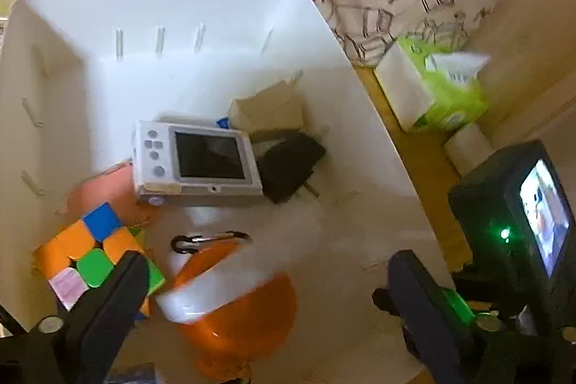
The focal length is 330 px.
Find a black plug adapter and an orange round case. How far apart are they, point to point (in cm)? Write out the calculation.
Black plug adapter: at (292, 165), depth ≈ 25.3 cm
Orange round case: at (248, 322), depth ≈ 16.8 cm
Difference across the image ≈ 9.0 cm
Depth difference = 25.3 − 16.8 = 8.5 cm
Straight-line distance = √(difference across the image² + depth difference²) = √(9.0² + 8.5²) = 12.4 cm
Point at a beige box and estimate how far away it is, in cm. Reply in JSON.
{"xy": [270, 113], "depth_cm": 27.2}
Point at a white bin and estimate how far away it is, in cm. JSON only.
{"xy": [178, 2], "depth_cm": 24.2}
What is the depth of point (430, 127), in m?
0.347
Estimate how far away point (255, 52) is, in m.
0.318
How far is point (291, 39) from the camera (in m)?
0.283
